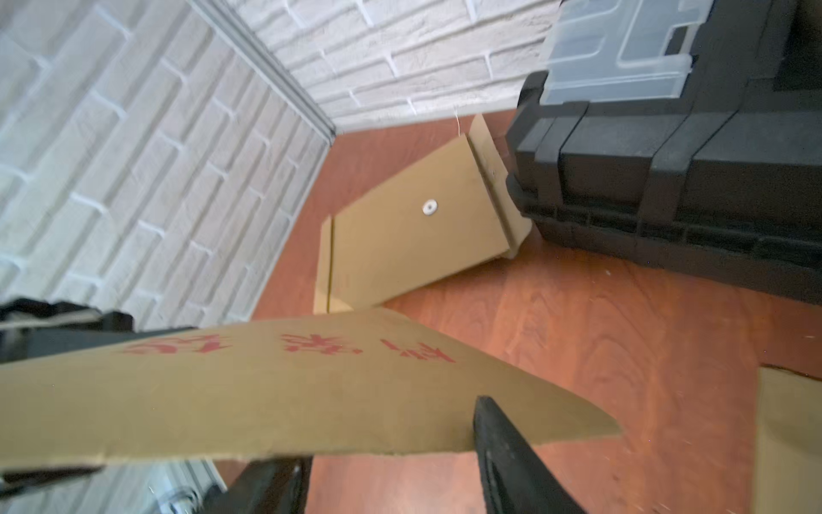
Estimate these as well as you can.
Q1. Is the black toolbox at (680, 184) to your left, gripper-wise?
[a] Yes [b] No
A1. b

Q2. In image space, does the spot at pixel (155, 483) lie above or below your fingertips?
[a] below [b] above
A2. a

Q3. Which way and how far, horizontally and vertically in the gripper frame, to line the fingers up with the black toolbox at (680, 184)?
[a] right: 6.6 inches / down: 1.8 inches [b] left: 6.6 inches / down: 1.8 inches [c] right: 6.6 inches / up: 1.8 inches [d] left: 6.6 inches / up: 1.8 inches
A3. c

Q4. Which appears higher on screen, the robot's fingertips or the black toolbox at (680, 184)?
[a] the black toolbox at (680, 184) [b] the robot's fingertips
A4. a

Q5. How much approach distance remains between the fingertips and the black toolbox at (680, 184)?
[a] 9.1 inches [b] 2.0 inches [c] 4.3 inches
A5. c

